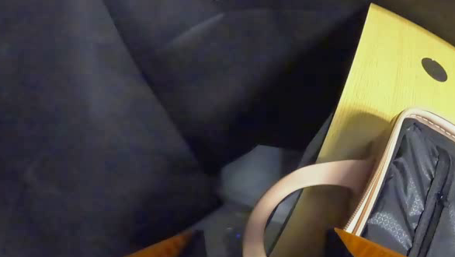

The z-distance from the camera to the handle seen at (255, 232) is 193 mm.
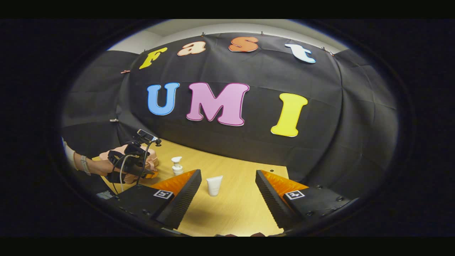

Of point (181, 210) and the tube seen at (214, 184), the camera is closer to point (181, 210).
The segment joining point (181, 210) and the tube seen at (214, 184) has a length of 321 mm.
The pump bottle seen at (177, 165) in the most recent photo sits 403 mm from the camera.
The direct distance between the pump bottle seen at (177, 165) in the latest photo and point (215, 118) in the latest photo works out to 382 mm.
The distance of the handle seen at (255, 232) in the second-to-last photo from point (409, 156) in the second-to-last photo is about 164 mm.
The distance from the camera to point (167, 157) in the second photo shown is 653 mm.
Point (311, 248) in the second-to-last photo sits 200 mm from the camera.
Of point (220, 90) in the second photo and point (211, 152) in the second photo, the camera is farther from point (211, 152) in the second photo.
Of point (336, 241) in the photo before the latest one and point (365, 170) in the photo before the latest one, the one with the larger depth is point (365, 170) in the photo before the latest one.
